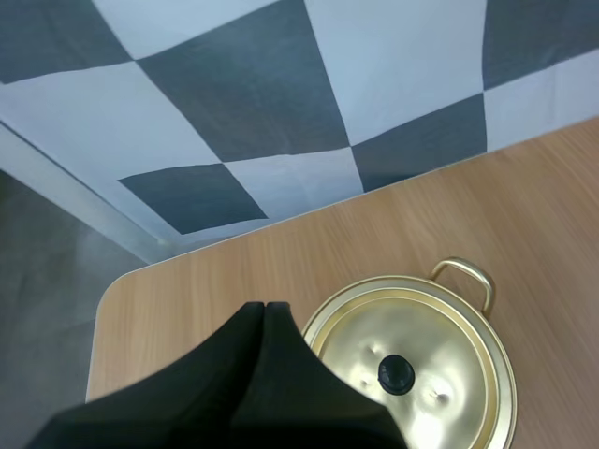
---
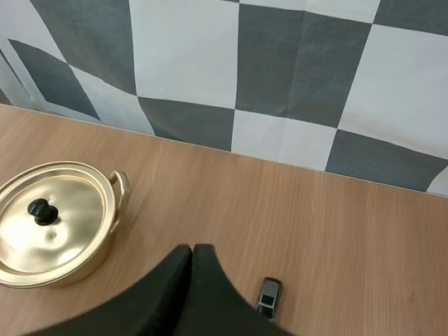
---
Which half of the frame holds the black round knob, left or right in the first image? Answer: right
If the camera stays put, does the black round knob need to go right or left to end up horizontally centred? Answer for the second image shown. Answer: right
